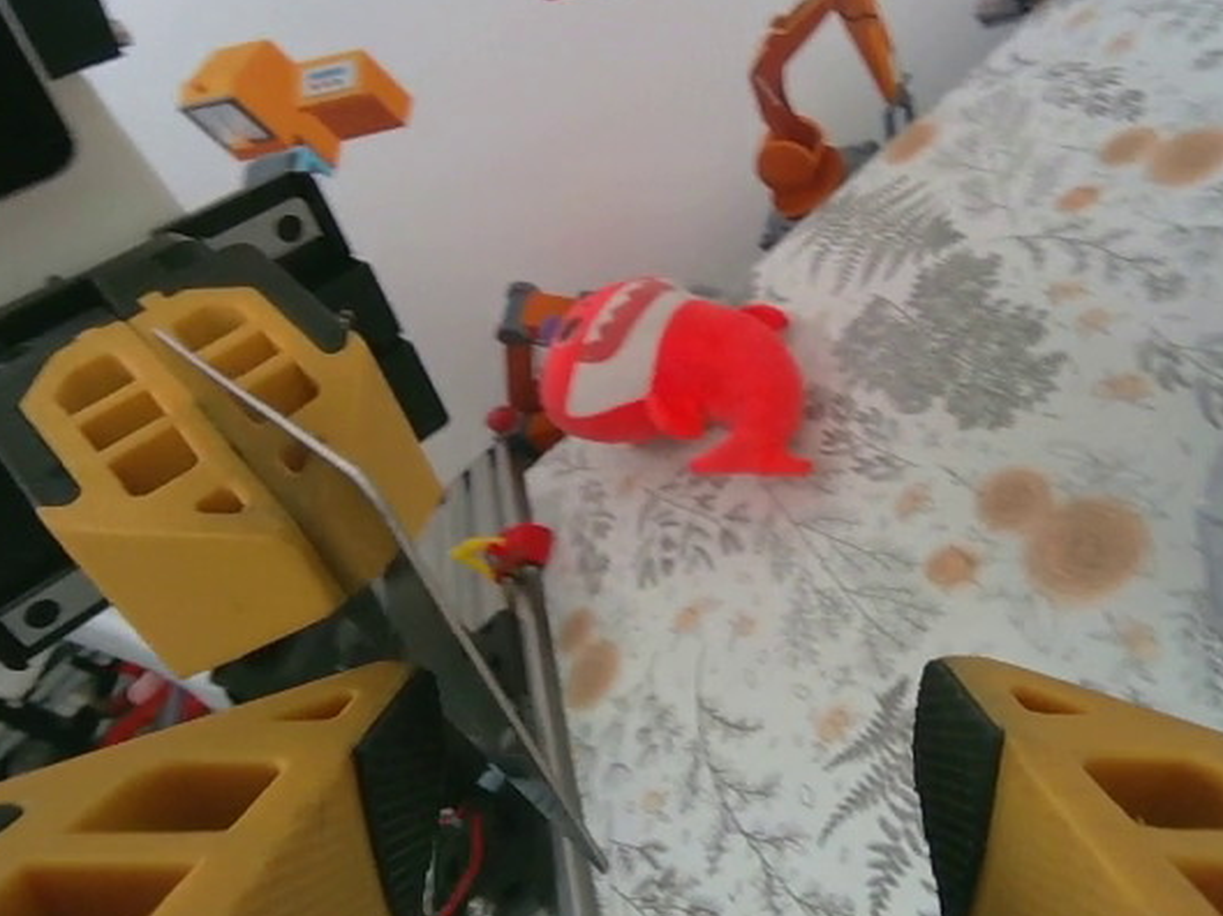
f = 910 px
Would a hand coming straight in from the left edge of the frame pass the red plush's horizontal position before reaching the thin dark credit card at pixel 324,491's? no
From the camera's view, which of the two is not the rightmost: the thin dark credit card at pixel 324,491 or the red plush? the thin dark credit card
Leaving out the nearer of the red plush and the thin dark credit card at pixel 324,491 to the camera, is the red plush the one left? yes
If the two objects were actually the same size, which would look smaller in the image, the red plush or the thin dark credit card at pixel 324,491? the red plush
